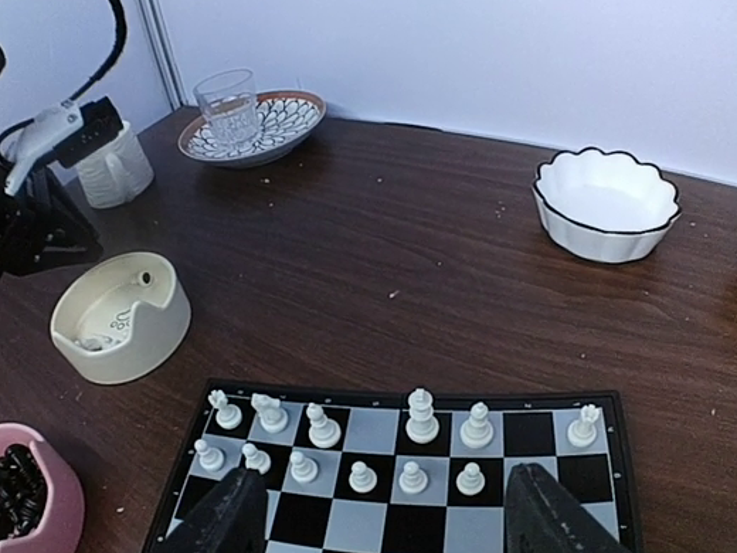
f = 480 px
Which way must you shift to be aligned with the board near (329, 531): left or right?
left

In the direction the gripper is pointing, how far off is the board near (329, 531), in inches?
3.3

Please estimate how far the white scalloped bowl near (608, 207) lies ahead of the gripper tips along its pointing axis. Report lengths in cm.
34.9

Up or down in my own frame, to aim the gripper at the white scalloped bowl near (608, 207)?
down

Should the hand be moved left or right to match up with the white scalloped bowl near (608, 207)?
right

